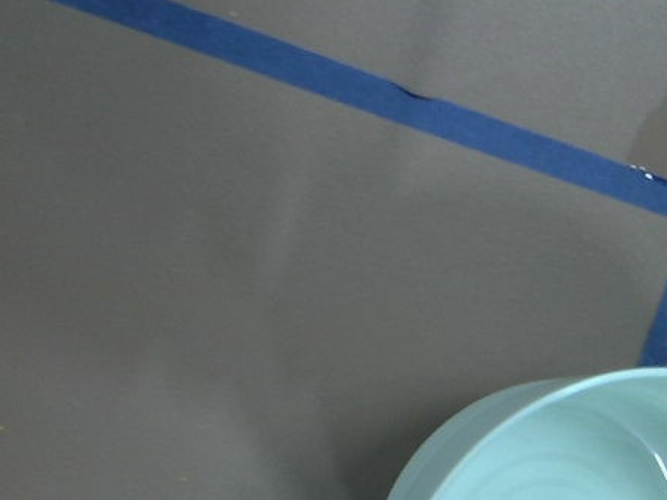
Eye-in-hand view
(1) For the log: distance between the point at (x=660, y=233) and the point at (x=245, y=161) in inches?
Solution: 5
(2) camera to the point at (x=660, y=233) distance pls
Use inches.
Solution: 8
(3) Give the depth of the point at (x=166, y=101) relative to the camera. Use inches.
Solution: 7
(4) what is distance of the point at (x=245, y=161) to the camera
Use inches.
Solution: 7
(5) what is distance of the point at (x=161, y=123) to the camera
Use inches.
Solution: 7
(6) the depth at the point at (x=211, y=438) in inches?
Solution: 8
